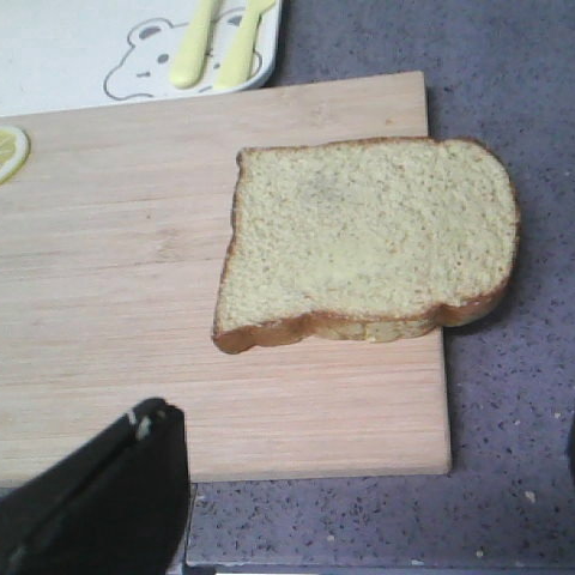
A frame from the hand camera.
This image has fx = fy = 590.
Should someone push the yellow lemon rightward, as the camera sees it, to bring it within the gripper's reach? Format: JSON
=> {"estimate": "yes"}
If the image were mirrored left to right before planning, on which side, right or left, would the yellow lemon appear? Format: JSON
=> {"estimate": "right"}
